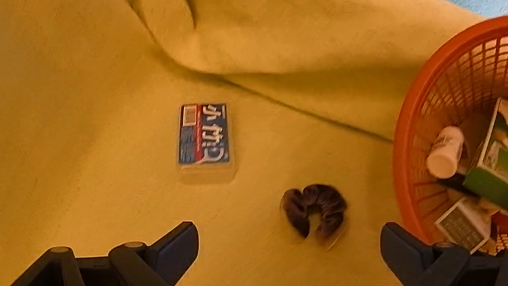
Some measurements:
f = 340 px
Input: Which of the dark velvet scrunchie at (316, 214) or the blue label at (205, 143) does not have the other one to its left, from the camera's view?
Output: the blue label
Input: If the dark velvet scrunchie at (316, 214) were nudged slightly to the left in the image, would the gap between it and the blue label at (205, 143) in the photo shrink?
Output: yes
